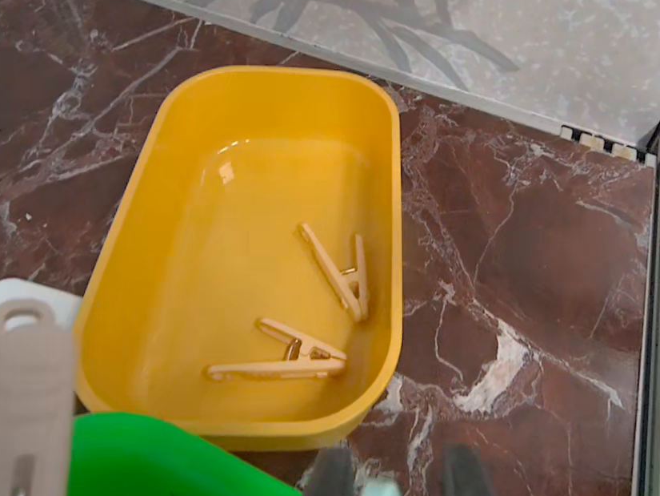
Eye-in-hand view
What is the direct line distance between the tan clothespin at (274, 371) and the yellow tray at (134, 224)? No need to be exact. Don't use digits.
One hundred fifteen millimetres
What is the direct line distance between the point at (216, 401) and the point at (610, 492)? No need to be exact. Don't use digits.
Two hundred twenty-seven millimetres
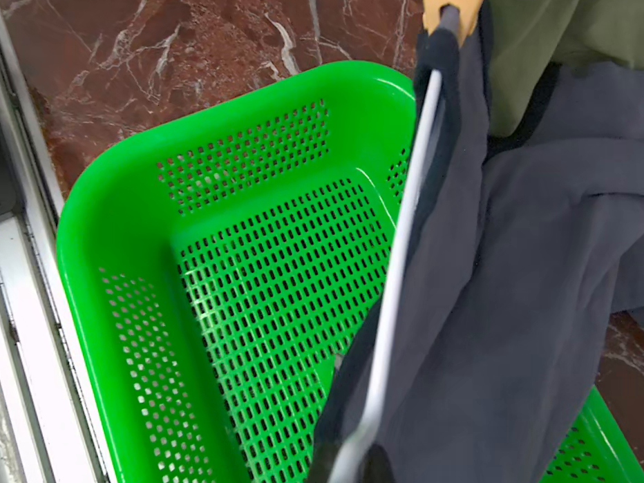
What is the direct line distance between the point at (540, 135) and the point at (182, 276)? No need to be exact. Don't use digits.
Two hundred ninety-nine millimetres
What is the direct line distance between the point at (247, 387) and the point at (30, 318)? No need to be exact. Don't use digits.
One hundred seventy-five millimetres
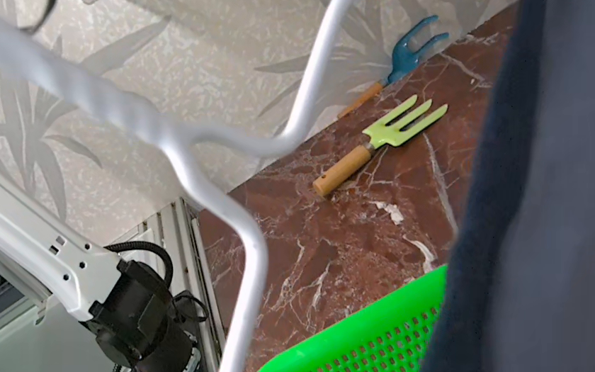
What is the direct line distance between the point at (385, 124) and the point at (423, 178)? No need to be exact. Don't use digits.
One hundred eighteen millimetres
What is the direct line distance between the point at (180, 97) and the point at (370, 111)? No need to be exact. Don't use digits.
Two hundred eighty-five millimetres
